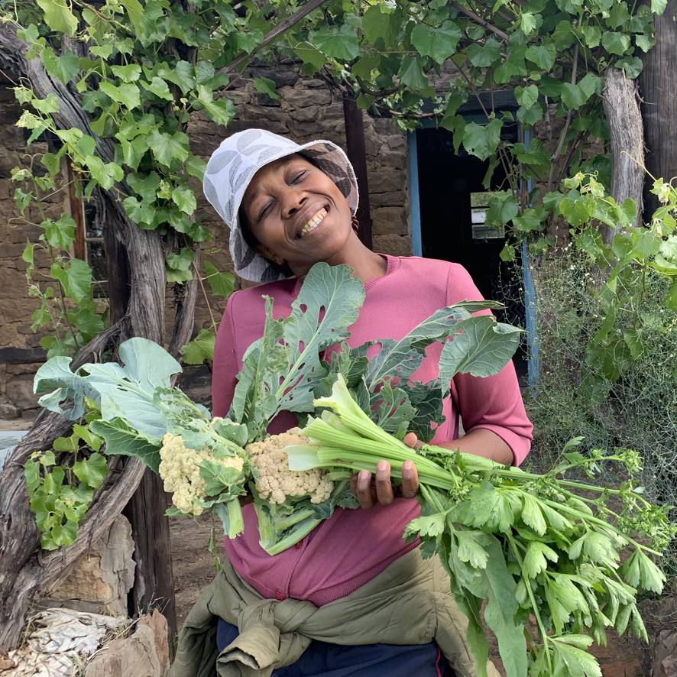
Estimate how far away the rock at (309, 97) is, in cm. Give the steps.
Edge pixels: (282, 97), (332, 98)
True size ≈ 35.8 cm
Size in the image = √((332 - 282)² + (98 - 97)²) = 50 px
Focal length ≈ 630 px
Distance = focal length × true size / size in the image = 630 × 35.8 / 50 = 451.1 cm
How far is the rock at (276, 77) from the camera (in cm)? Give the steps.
Edge pixels: (253, 75), (298, 71)
True size ≈ 33.1 cm
Size in the image = √((298 - 253)² + (75 - 71)²) = 45 px
Distance = focal length × true size / size in the image = 630 × 33.1 / 45 = 463.4 cm
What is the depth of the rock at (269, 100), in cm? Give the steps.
Edge pixels: (255, 96), (280, 101)
True size ≈ 18.1 cm
Size in the image = √((280 - 255)² + (101 - 96)²) = 25 px
Distance = focal length × true size / size in the image = 630 × 18.1 / 25 = 456.1 cm
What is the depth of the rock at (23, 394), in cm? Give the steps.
Edge pixels: (22, 374), (22, 410)
True size ≈ 29.1 cm
Size in the image = 410 - 374 = 36 px
Distance = focal length × true size / size in the image = 630 × 29.1 / 36 = 509.2 cm
